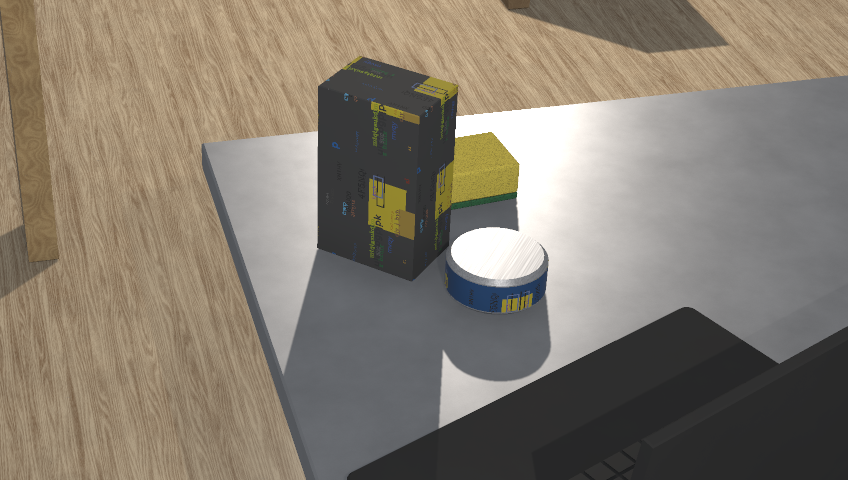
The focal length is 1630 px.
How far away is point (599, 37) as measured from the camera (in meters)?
3.57

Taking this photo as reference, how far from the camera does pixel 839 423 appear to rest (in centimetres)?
101.5

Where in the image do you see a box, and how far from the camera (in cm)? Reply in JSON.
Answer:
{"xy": [385, 166], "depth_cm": 131.8}

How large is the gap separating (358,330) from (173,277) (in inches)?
58.37

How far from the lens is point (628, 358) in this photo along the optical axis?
1269 mm

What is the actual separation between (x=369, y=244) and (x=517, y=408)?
0.750ft

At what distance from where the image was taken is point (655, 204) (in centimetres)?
148.3

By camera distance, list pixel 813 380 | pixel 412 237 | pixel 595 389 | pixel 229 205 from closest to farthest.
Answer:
1. pixel 813 380
2. pixel 595 389
3. pixel 412 237
4. pixel 229 205

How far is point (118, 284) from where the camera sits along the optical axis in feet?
8.92

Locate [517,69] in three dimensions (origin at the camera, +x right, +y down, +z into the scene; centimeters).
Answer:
(19.6, -35.8, 342.4)

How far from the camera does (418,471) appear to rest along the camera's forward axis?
3.772ft

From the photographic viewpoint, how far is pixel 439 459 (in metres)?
1.16

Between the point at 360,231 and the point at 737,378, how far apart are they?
335 millimetres

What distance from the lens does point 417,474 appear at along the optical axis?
1.15m

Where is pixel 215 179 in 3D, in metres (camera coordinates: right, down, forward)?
(-0.190, -0.055, 1.489)

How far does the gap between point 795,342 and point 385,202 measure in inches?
13.81

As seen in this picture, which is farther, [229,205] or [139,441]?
[139,441]

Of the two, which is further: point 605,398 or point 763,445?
point 605,398
